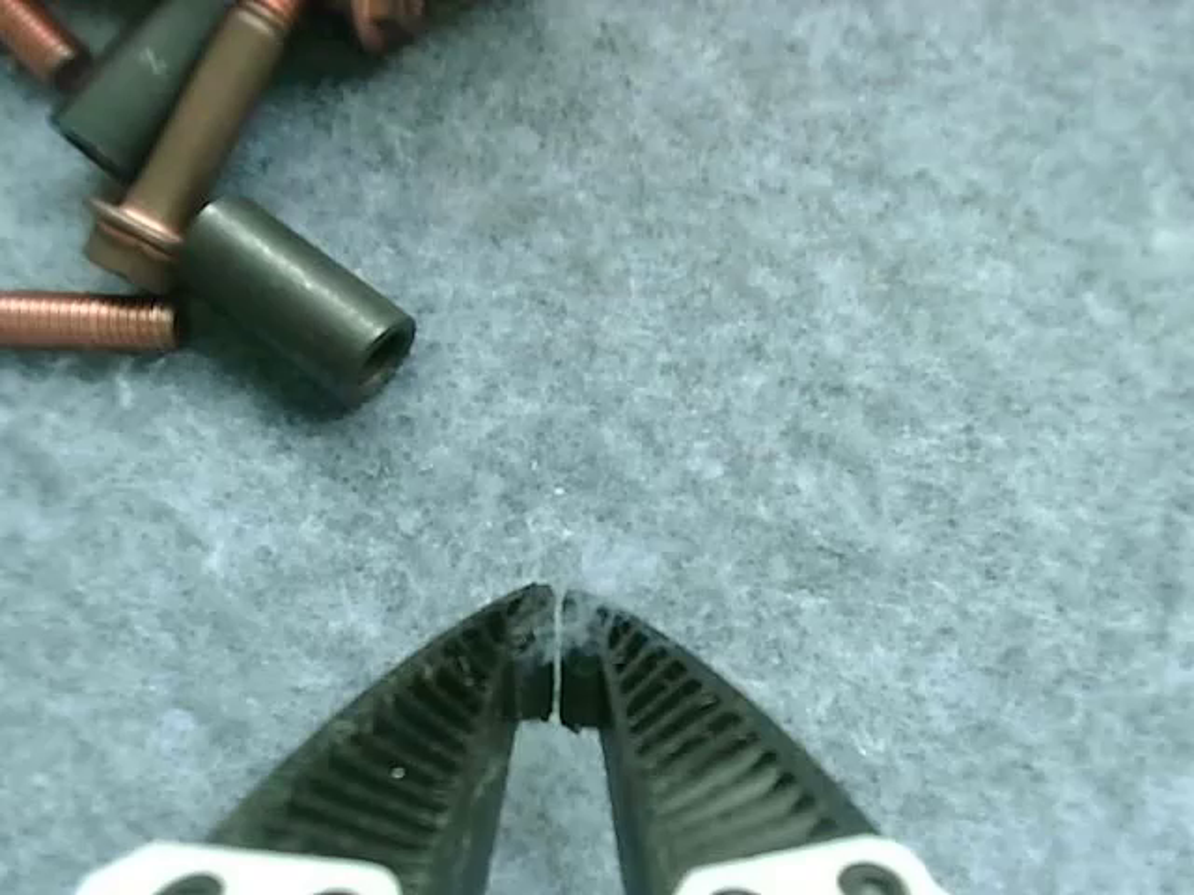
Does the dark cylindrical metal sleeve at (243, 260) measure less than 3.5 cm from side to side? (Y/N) Y
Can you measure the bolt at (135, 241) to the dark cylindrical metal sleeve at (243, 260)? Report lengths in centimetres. Roughly 1.8 cm in a straight line.
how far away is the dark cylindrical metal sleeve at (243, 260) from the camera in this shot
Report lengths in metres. It's 0.128 m away.
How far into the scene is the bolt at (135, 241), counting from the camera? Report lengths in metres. Somewhere near 0.130 m.
